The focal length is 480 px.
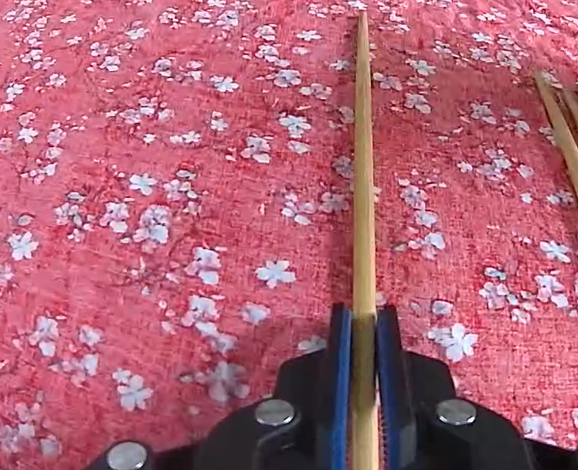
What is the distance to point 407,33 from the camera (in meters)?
0.218

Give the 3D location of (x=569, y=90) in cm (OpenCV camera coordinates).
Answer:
(13.4, -6.9, 19.2)

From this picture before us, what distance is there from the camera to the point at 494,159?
0.168 metres

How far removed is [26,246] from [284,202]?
0.304 feet

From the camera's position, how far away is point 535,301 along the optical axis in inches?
5.22

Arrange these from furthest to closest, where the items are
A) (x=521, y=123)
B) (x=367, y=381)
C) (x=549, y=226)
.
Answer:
(x=521, y=123) > (x=549, y=226) > (x=367, y=381)

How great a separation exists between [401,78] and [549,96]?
70 millimetres

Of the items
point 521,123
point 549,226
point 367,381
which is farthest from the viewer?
point 521,123

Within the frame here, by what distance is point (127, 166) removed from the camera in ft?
0.551

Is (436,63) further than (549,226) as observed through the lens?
Yes

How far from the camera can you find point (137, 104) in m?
0.189

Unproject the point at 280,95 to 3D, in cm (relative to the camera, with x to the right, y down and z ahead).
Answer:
(-0.4, -5.7, 19.0)

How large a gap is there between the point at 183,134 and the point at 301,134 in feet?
0.151

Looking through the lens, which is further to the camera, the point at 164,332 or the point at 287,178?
the point at 287,178

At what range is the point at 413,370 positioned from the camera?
9.2 cm

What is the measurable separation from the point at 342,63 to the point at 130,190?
0.362 ft

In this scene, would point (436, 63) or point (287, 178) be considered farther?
point (436, 63)

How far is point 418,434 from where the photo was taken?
75mm

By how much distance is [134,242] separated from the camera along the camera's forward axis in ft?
0.488

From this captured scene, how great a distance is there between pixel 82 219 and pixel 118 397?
0.065 metres

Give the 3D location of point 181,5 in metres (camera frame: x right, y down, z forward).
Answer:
(-0.064, -0.125, 0.238)

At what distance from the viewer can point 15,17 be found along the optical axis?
24.7 cm

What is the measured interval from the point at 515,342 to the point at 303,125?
110mm
